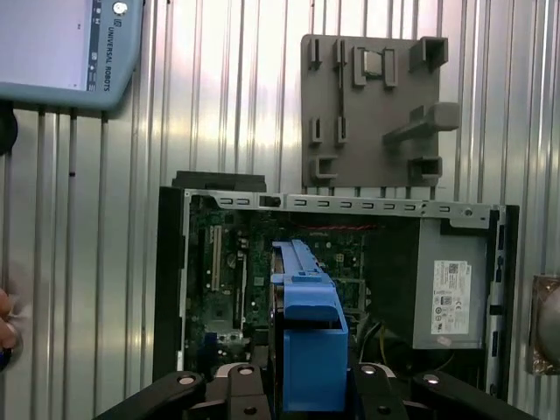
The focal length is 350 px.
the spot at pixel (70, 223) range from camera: 47.1 cm
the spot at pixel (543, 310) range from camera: 54.5 cm
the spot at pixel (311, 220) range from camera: 35.7 cm
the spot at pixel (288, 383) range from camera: 11.3 cm
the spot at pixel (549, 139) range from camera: 55.3 cm
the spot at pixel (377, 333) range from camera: 50.6 cm
